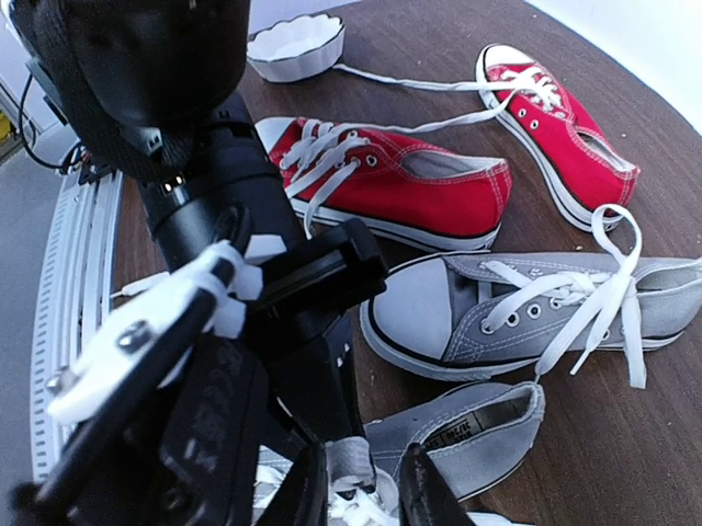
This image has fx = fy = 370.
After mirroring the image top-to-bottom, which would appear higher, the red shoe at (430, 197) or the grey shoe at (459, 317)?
the grey shoe
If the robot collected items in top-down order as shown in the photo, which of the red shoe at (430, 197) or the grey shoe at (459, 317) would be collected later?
the grey shoe
